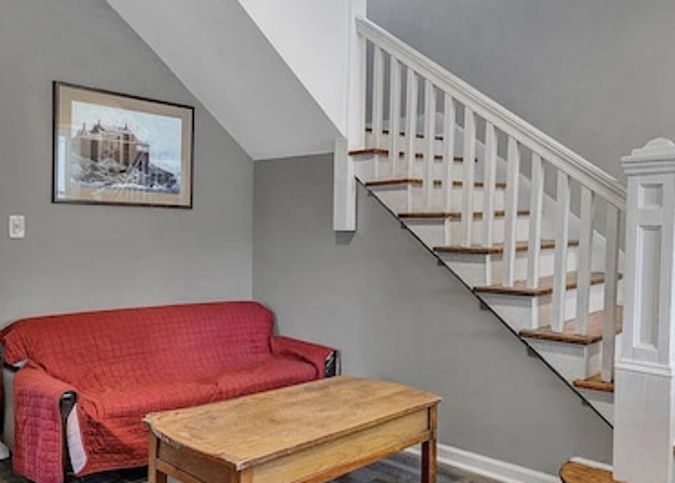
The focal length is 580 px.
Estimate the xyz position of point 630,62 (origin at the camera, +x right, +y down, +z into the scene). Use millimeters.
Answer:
(1646, -1006, 3289)

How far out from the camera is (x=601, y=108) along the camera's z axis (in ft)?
11.2

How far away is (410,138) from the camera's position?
317cm

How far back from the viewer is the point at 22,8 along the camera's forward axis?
9.98 ft

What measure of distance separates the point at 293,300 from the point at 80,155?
1.60 m

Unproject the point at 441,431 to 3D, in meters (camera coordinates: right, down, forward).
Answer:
(0.55, 1.00, 3.06)

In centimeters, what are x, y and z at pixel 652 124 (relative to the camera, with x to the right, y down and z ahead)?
(173, -64, 321)

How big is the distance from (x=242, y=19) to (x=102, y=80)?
3.24 feet

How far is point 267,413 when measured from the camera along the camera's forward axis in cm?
232

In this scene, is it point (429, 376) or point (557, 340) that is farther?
point (429, 376)

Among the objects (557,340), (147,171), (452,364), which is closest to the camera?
(557,340)

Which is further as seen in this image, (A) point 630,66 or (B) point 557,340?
(A) point 630,66

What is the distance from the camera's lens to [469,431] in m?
2.96

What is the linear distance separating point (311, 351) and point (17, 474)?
168cm

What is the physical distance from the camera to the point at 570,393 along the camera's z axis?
8.52 ft

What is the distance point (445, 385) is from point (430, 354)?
17 cm

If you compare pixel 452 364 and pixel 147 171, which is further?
pixel 147 171

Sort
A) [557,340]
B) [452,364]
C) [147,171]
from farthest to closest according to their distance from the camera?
[147,171], [452,364], [557,340]

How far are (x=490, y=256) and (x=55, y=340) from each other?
227cm

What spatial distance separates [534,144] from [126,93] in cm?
237

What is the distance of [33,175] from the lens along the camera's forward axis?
10.1 feet

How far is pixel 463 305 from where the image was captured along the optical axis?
297 cm

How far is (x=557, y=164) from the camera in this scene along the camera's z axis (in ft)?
8.55
